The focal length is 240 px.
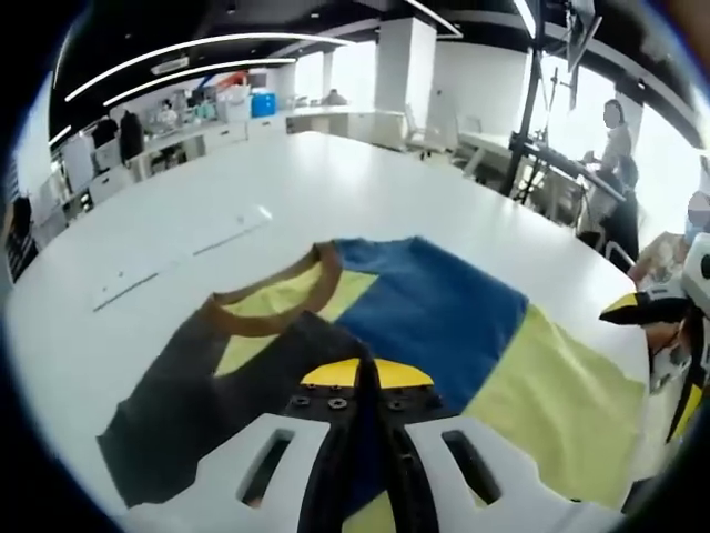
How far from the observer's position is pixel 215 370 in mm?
131

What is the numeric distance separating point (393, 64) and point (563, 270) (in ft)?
13.979

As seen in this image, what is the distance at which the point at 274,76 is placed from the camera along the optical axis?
3.967m

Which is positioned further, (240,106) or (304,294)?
(240,106)

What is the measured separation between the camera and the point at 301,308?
0.604 feet

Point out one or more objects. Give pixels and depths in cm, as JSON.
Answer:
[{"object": "white table", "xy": [277, 189], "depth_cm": 37.7}]

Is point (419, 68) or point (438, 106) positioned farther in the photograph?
point (438, 106)

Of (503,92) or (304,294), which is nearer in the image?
(304,294)

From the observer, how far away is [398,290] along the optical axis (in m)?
0.204

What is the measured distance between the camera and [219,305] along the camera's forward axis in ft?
0.570

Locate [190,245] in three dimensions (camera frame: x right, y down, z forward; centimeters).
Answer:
(-22.7, -2.1, 24.4)

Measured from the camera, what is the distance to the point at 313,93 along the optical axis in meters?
4.446

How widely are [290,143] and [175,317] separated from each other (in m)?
0.671

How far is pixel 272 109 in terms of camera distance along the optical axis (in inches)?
71.92

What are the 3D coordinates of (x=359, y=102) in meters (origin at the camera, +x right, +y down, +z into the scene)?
(-0.110, -3.330, 4.125)

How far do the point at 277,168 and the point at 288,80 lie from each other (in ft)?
18.845

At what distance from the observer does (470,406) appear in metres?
0.128

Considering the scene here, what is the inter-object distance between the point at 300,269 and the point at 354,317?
7.7 cm
